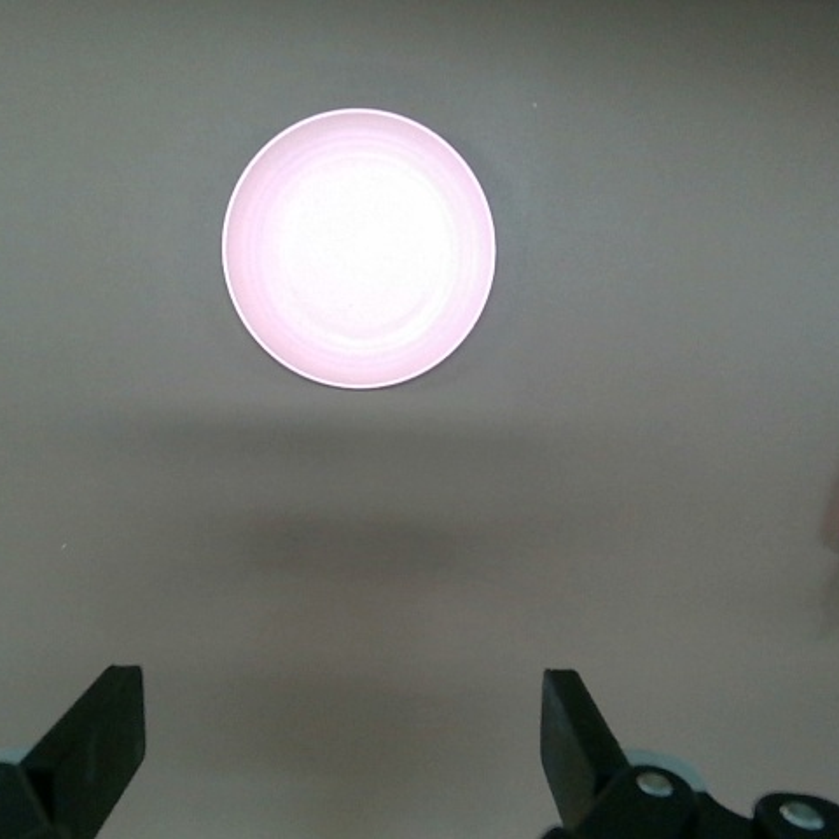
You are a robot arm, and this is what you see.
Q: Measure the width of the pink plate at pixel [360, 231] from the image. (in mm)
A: 197
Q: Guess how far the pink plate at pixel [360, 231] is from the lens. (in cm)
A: 50.5
